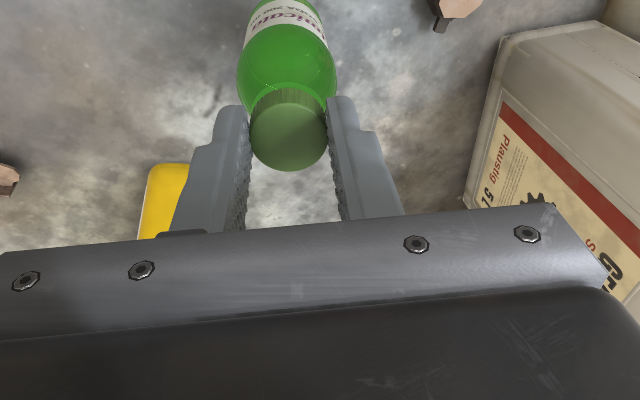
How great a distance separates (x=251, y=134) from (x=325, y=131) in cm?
2.8

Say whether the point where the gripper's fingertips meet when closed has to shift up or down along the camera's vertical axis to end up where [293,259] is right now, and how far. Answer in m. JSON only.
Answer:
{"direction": "down", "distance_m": 0.042}

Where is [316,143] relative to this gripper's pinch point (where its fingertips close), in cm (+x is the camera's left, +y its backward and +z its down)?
(-1.2, 0.4, 0.9)

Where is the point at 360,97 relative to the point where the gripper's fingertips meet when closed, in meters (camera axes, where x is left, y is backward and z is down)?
(-0.053, -0.229, -0.070)

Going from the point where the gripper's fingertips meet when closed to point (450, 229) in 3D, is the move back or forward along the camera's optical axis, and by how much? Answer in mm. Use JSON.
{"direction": "back", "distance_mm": 85}

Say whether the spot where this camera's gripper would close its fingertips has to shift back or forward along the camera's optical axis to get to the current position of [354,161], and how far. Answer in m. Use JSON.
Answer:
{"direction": "back", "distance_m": 0.043}

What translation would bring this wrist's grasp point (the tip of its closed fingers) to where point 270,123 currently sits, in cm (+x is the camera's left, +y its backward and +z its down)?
(0.6, 1.1, 0.2)

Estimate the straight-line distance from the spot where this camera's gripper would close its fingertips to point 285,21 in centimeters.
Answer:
6.7

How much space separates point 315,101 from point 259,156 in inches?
1.23

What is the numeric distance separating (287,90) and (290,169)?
31mm

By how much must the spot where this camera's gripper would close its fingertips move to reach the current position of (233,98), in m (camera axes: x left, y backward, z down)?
(0.066, -0.204, -0.062)

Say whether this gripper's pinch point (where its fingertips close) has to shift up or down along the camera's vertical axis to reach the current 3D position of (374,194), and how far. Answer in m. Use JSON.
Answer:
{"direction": "down", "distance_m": 0.030}

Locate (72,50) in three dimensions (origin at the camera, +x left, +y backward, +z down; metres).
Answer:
(0.193, -0.310, -0.117)

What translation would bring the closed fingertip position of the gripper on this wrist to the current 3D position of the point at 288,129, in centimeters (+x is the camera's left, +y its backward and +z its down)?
(-0.1, 0.9, 0.4)

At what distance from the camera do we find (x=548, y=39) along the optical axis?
1.152ft

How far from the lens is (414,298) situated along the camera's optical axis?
0.066m

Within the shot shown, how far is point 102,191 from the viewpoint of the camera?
404 mm

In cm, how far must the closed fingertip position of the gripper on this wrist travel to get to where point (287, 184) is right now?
28.8

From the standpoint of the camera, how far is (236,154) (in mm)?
126

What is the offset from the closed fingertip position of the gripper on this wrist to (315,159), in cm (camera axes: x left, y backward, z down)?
(-1.1, -0.1, 1.5)
